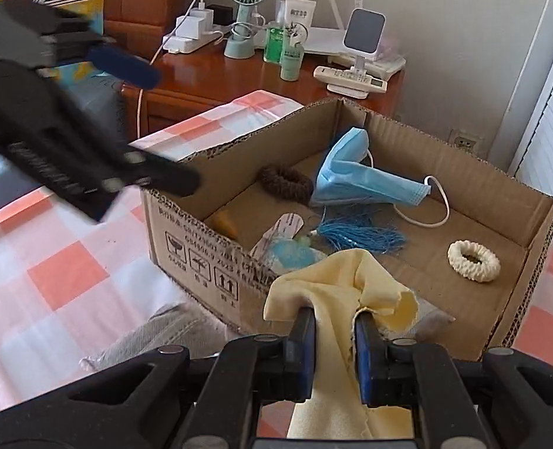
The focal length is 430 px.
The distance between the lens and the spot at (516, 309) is two hundred thirty-four millimetres.
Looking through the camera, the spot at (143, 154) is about one hundred ninety-seven millimetres away.
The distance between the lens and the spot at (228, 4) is nine hundred eighty millimetres.
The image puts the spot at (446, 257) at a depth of three hundred fifty-nine millimetres.
